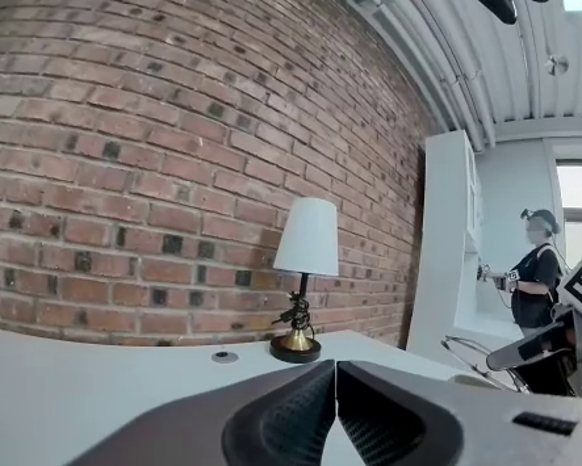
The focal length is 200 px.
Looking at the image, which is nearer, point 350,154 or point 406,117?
point 350,154

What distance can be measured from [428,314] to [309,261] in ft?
2.828

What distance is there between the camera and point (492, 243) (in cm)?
131.6

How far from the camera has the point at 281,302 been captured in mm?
555

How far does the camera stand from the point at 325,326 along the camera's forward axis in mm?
634

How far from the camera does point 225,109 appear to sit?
49.4 centimetres

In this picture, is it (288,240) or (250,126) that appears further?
(250,126)

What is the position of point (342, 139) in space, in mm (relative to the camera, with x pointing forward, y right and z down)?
(719, 182, -359)

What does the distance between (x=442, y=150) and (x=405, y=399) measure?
136.2 centimetres

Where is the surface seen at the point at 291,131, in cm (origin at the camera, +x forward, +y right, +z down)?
(60.0, -0.7, -31.2)

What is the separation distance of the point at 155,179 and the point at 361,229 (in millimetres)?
684

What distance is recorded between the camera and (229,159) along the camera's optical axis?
0.501 meters

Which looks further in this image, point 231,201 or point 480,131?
point 480,131

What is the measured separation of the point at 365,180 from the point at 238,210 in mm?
544

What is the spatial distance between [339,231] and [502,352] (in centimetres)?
59.2

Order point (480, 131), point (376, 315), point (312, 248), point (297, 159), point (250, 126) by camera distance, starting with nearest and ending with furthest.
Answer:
point (312, 248) → point (250, 126) → point (297, 159) → point (376, 315) → point (480, 131)

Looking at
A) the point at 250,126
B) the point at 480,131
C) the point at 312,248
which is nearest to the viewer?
the point at 312,248

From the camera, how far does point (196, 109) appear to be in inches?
17.93

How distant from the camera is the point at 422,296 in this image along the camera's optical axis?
0.872m

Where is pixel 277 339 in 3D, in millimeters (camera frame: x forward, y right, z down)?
(455, -40, 263)

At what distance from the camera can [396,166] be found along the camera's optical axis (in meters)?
0.934

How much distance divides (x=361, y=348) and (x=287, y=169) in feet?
1.865

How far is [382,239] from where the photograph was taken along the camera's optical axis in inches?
33.32
